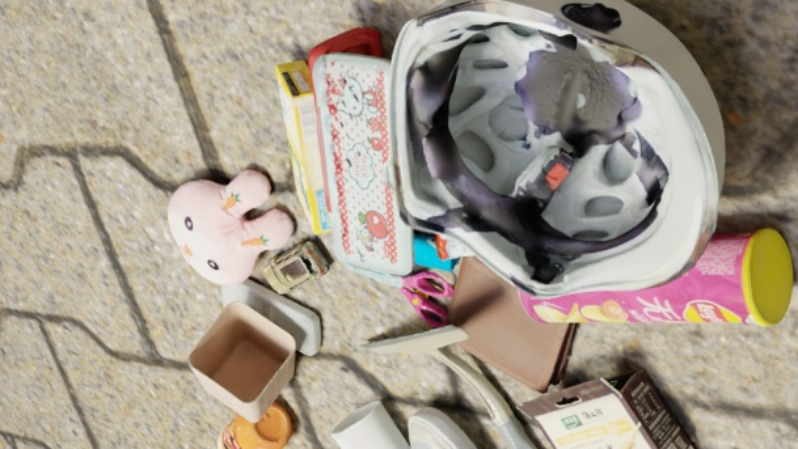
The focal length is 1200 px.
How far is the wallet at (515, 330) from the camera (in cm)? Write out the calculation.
Opposite edges: (453, 292), (565, 368)
Actual size across the line of sight ≈ 12.3 cm
Size in pixels = √((565 − 453)² + (368 − 292)²) = 135 px
Depth = focal length × actual size / size in pixels = 1200 × 12.3 / 135 = 109.3 cm
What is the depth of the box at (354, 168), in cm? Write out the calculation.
Opposite edges: (346, 31), (376, 277)
Actual size across the line of sight ≈ 21.5 cm
Size in pixels = √((376 − 346)² + (277 − 31)²) = 248 px
Depth = focal length × actual size / size in pixels = 1200 × 21.5 / 248 = 104.0 cm
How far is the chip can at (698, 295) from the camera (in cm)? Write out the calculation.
Opposite edges: (518, 293), (792, 293)
Actual size across the line of sight ≈ 21.5 cm
Size in pixels = 792 − 518 = 274 px
Depth = focal length × actual size / size in pixels = 1200 × 21.5 / 274 = 94.2 cm
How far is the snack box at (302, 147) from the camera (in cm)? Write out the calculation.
Opposite edges: (290, 62), (320, 235)
Actual size across the line of sight ≈ 16.2 cm
Size in pixels = √((320 − 290)² + (235 − 62)²) = 176 px
Depth = focal length × actual size / size in pixels = 1200 × 16.2 / 176 = 110.5 cm
